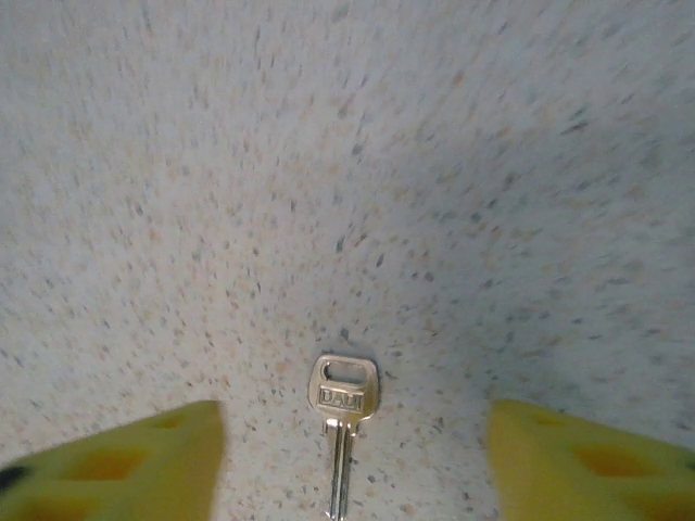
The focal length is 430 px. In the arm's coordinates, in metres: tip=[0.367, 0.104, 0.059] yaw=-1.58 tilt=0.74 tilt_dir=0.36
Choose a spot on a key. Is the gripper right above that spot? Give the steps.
Key: at (343, 384)
Going straight down, the gripper lands at: (400, 402)
Offset right in the picture ≈ -0.019 m
Offset up in the picture ≈ 0.006 m
Picture right, in the arm's axes = (cos(yaw), sin(yaw)) = (cos(-1.58), sin(-1.58)) = (-0.009, -1.000)
Picture up, in the arm's axes = (-sin(yaw), cos(yaw)) = (1.000, -0.009)
Move = offset right × picture right + offset up × picture up = -0.019 × (-0.009, -1.000) + 0.006 × (1.000, -0.009) = (0.006, 0.019) m
Goal = tip + move = (0.367, 0.104) + (0.006, 0.019) = (0.373, 0.123) m
Length of the move = √(0.006² + 0.019²) = 0.01992 m
Lined up (within 0.02 m)? 0.01992 < 0.02, so yes
